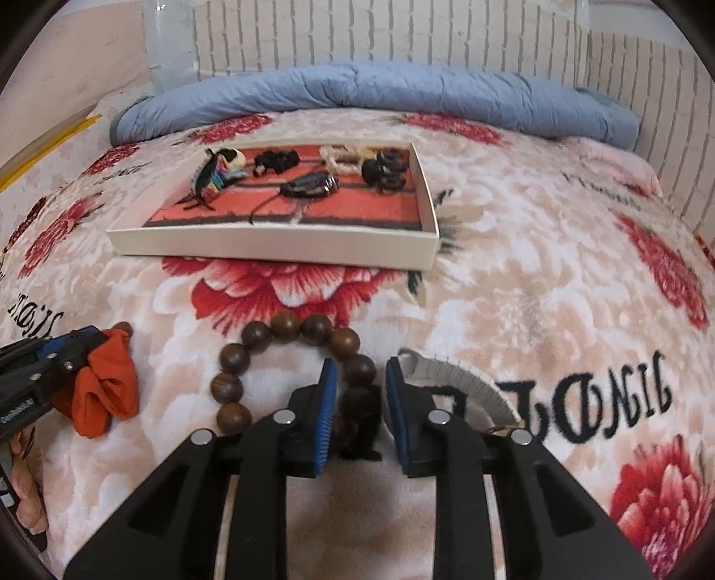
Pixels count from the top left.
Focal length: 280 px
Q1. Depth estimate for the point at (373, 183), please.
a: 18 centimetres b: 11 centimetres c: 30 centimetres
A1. c

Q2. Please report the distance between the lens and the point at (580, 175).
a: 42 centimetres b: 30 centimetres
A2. a

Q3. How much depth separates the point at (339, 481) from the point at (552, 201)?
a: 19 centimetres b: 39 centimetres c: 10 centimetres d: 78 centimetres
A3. a

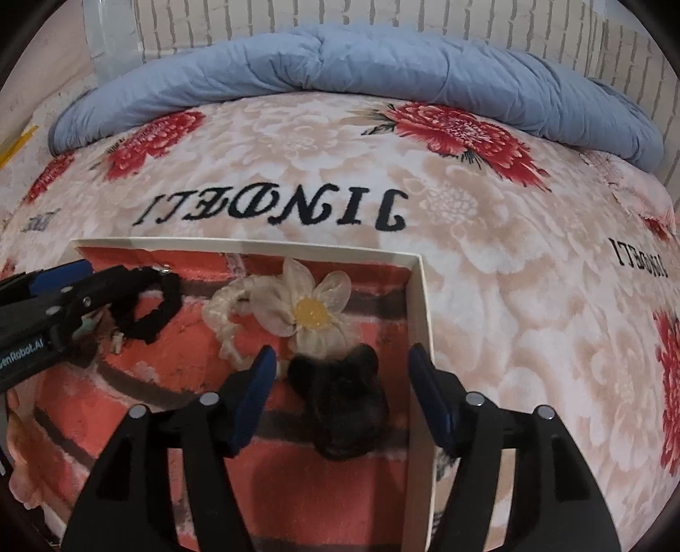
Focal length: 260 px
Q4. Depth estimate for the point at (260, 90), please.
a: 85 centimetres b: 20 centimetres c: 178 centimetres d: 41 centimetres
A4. d

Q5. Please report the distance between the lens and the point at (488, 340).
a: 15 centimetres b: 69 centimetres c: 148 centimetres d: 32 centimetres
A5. a

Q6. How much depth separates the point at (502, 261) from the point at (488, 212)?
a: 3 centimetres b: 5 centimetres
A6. a

